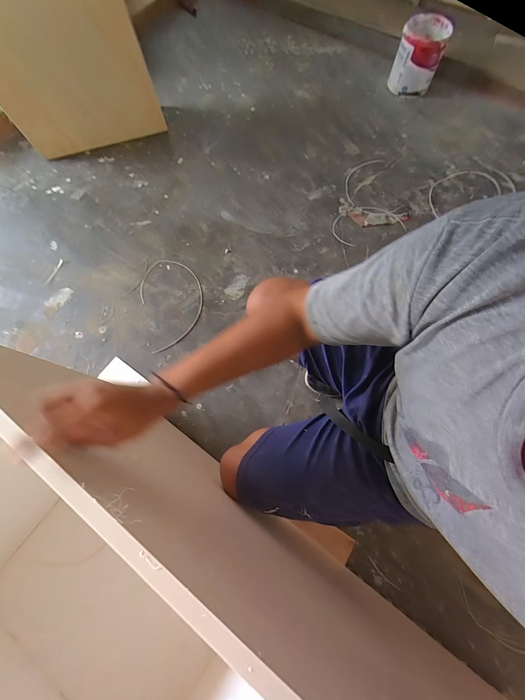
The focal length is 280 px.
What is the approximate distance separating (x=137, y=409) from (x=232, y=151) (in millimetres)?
1146

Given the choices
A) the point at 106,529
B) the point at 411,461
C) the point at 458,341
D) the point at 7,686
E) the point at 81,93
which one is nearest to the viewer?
the point at 458,341

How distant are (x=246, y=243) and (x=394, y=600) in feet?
3.624

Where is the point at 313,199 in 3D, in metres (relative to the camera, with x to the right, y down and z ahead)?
(0.195, -0.571, 1.051)

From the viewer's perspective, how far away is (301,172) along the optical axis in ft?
3.525

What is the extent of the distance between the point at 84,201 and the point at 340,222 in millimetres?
1003

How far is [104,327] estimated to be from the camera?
93.6 centimetres

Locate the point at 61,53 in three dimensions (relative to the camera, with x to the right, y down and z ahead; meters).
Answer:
(-0.686, -1.010, 0.947)

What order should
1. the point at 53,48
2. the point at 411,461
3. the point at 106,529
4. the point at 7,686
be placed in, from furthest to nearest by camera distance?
the point at 53,48 > the point at 7,686 > the point at 411,461 > the point at 106,529

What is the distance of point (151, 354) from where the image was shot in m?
0.898

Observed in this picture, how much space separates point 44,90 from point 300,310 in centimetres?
141.9

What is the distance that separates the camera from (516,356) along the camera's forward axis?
184mm

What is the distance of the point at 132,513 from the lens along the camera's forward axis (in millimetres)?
287

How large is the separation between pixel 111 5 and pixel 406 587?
1.789 metres

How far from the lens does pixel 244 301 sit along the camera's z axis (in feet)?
3.116

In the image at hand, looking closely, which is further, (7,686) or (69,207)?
(69,207)

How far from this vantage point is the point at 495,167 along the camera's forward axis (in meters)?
1.156

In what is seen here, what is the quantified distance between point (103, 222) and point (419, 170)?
1263 mm

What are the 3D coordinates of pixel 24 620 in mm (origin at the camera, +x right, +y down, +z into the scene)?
(-569, 647, 693)

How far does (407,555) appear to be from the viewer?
71.6 centimetres

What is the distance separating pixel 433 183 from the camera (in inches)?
42.48

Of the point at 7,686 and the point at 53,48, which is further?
the point at 53,48

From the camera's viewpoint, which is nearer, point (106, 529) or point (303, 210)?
point (106, 529)
